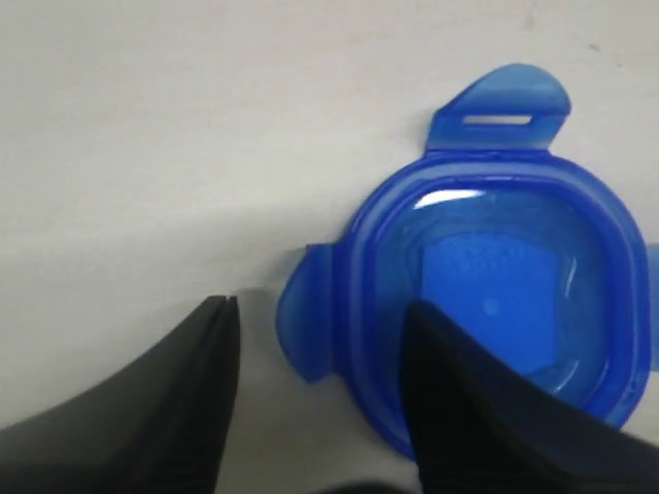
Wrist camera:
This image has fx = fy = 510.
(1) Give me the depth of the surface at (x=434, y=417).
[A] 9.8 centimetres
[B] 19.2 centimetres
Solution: A
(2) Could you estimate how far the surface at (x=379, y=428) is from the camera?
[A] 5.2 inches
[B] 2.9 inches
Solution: A
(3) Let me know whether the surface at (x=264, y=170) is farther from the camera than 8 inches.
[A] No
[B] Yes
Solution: A
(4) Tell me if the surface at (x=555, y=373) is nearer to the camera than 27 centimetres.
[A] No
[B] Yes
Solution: B
